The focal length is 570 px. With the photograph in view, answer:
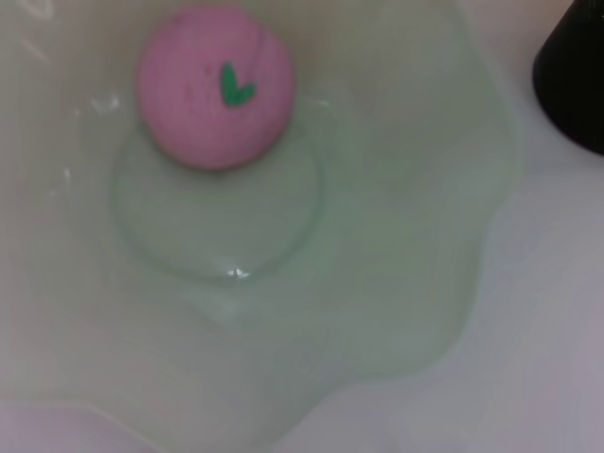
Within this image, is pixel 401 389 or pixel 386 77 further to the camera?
pixel 386 77

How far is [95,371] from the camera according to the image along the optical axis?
0.22m

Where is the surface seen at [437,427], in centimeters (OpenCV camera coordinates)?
(5.4, 7.7, 22.3)

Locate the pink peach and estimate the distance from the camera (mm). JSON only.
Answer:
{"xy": [215, 87], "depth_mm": 226}

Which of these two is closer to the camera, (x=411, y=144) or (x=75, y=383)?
(x=75, y=383)

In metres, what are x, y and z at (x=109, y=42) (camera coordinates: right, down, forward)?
(-0.087, -0.087, 0.270)

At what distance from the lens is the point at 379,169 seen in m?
0.26

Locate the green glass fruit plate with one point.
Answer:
(396, 284)

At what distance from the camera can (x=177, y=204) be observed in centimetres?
24.7

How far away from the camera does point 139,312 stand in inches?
9.03

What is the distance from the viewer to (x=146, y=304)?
0.757 ft

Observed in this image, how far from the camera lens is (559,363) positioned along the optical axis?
23.7 centimetres

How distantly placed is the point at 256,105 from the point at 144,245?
74mm

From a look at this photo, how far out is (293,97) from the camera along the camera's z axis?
0.25 meters

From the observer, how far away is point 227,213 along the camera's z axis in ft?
0.81

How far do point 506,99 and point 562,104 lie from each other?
2.6 cm

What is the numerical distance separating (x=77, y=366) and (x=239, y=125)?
0.11 metres

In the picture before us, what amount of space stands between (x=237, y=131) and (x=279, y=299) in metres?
0.07

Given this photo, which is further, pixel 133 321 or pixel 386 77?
pixel 386 77
